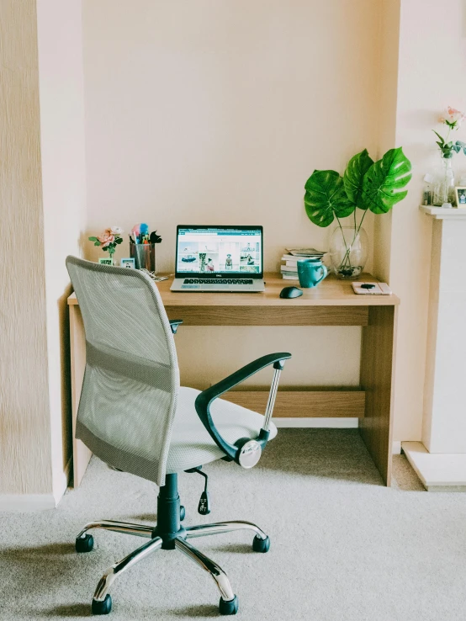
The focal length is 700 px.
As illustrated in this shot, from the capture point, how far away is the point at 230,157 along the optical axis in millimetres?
3334

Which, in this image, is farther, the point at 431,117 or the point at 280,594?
the point at 431,117

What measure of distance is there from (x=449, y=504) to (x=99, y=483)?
1.42 metres

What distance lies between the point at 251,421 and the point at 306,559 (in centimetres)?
57

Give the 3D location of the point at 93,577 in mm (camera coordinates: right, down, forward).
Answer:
(-455, 873, 2287)

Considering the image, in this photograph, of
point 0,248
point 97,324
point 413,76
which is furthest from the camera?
point 413,76

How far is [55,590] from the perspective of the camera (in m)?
2.22

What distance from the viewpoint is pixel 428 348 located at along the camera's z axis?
319 centimetres

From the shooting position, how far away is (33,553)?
242 centimetres

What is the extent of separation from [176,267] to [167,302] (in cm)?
40

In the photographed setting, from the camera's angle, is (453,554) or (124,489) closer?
(453,554)

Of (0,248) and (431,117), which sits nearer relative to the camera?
(0,248)

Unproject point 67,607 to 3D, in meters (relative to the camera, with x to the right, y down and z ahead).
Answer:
(-0.50, 0.91, 2.13)

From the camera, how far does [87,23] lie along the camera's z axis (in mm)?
3205

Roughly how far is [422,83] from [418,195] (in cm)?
48

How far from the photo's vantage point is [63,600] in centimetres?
217

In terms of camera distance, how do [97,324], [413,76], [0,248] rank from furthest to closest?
1. [413,76]
2. [0,248]
3. [97,324]

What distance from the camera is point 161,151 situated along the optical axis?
3.32 metres

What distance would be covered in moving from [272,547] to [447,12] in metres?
2.30

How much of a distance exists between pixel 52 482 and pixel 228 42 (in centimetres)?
209

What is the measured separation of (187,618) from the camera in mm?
2086

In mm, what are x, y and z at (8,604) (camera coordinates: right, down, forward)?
(-686, 900, 2143)

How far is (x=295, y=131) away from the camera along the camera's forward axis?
3316 mm
